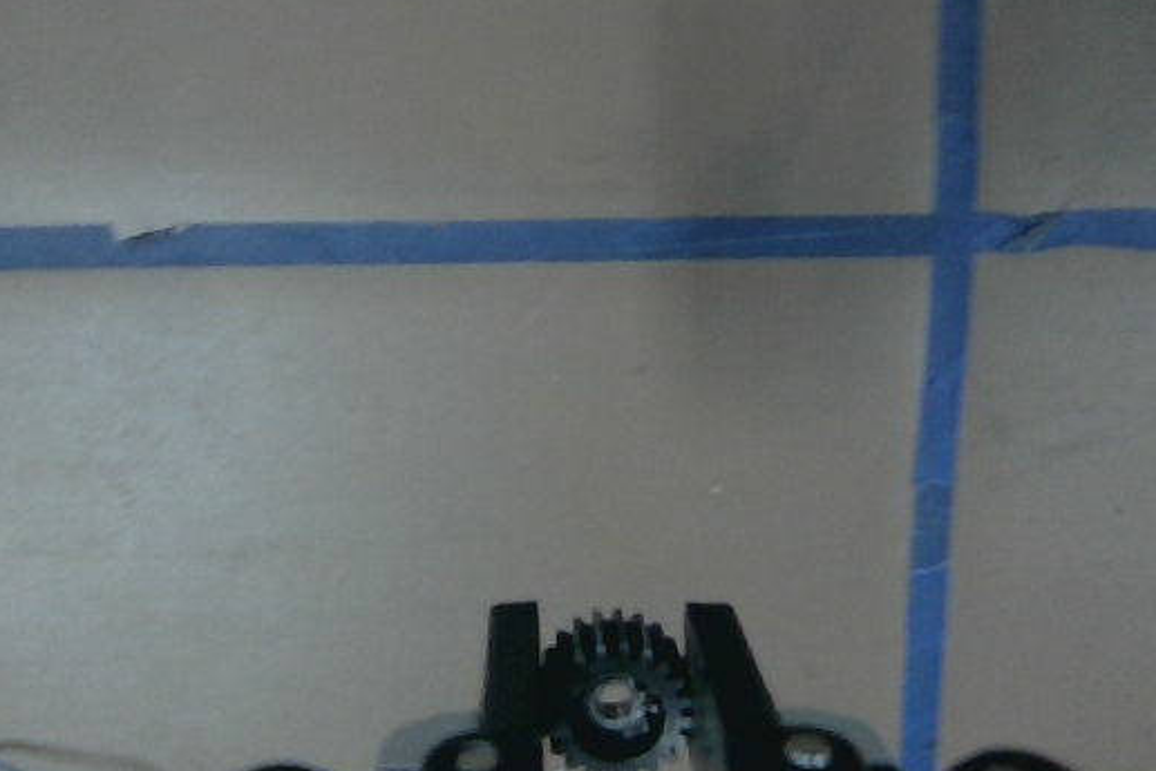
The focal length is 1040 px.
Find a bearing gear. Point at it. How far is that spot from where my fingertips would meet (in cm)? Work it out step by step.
Where the fingertips would meet: pixel (611, 669), depth ≈ 16.0 cm
Bearing gear: pixel (611, 669), depth ≈ 13.8 cm
Forward = object depth − fingertip depth = 13.8 − 16.0 = -2.2 cm
Right of the fingertips ≈ -0.2 cm
Down from the fingertips ≈ -0.8 cm
Distance = √(forward² + right² + down²) = √((-2.2)² + (-0.2)² + (-0.8)²) = 2.3 cm
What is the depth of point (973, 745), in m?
0.270
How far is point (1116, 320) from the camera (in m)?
0.247
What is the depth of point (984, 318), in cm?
24.6
